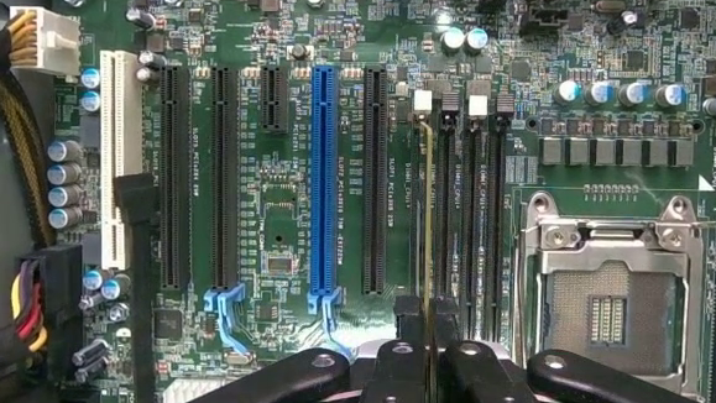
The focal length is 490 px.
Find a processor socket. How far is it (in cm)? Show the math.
Location: (609, 304)
Edge pixels: (531, 294), (703, 297)
Apparent size = sqrt((703 - 531)^2 + (297 - 294)^2) = 172 px
Actual size ≈ 7.1 cm
Depth = focal length * actual size / apparent size = 490 * 7.1 / 172 = 20.2 cm
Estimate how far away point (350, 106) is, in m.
0.201
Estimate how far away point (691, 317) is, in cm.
19.8
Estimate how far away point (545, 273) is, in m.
0.197
